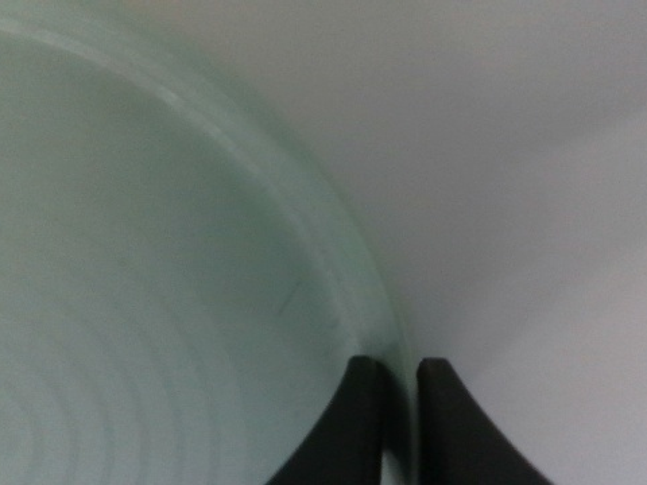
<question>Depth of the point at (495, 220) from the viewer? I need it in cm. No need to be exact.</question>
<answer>Somewhere near 13 centimetres.</answer>
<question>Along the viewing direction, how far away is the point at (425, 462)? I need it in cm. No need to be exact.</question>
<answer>Maybe 10 centimetres.</answer>
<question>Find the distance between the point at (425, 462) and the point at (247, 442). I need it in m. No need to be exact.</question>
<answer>That's roughly 0.05 metres.</answer>
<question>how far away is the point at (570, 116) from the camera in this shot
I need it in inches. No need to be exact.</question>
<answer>Around 5 inches.</answer>
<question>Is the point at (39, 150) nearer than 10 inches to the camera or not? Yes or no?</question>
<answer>yes</answer>
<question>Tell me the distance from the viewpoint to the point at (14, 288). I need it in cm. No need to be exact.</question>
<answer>The camera is 13 centimetres from the point at (14, 288).</answer>
